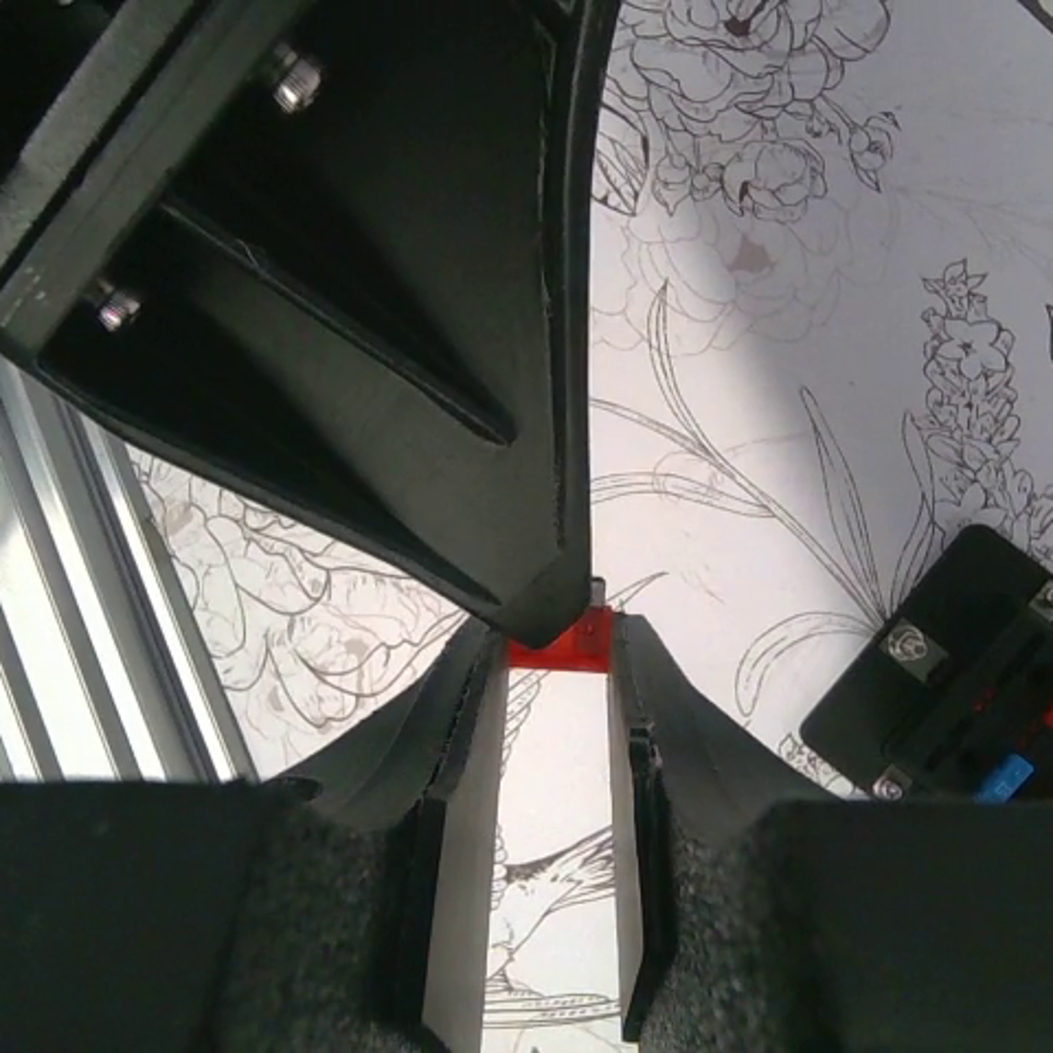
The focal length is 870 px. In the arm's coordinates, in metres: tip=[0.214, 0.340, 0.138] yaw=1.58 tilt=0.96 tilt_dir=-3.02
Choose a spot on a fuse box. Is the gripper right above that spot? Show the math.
Fuse box: at (994, 683)
Where the gripper would land: (614, 617)
Offset right in the picture ~ 0.108 m
Offset up in the picture ~ -0.018 m
Picture right, in the arm's axes = (cos(yaw), sin(yaw)) = (cos(1.58), sin(1.58)) = (-0.009, 1.000)
Picture up, in the arm's axes = (-sin(yaw), cos(yaw)) = (-1.000, -0.009)
Move = offset right * picture right + offset up * picture up = 0.108 * (-0.009, 1.000) + (-0.018) * (-1.000, -0.009) = (0.017, 0.108) m
Goal = tip + move = (0.214, 0.340) + (0.017, 0.108) = (0.231, 0.448) m
Length of the move = sqrt(0.017**2 + 0.108**2) = 0.109 m
Lined up (within 0.02 m)? 0.109 >= 0.02, so no
